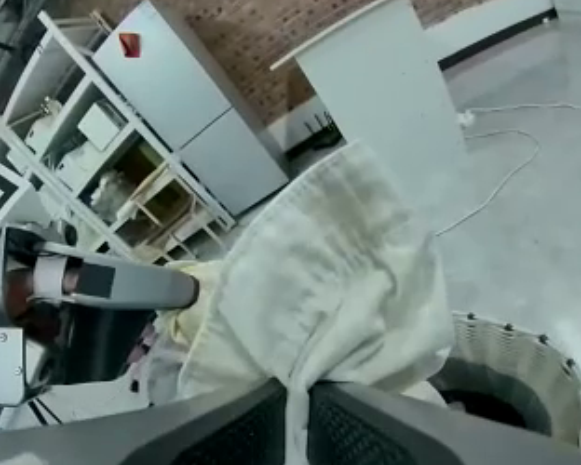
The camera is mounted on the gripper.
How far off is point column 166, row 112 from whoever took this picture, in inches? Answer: 63.7 in.
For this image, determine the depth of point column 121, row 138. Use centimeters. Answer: 165.6 cm.
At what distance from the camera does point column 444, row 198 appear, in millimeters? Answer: 1003 mm.
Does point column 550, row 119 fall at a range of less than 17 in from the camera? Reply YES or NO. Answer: NO.
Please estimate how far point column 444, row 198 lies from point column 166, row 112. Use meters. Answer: 1.628 m.
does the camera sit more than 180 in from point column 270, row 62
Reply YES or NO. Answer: NO.
